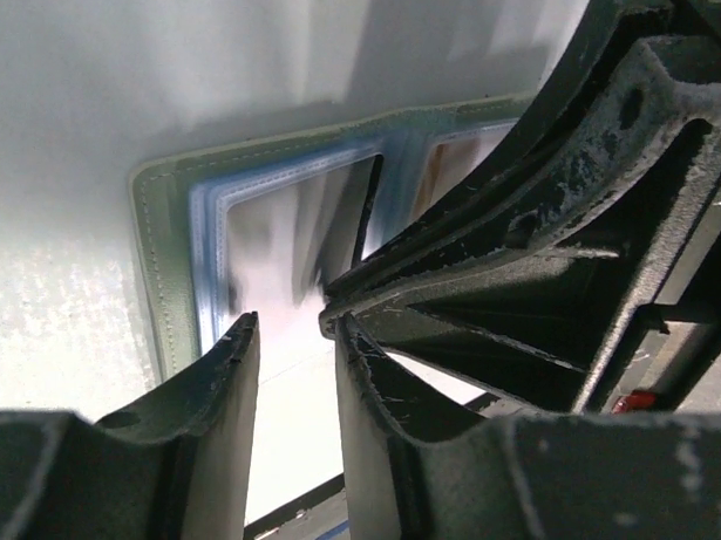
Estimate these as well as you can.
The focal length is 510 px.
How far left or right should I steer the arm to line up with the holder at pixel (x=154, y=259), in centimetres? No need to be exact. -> left by 4 cm
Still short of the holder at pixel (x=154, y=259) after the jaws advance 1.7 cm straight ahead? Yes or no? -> no
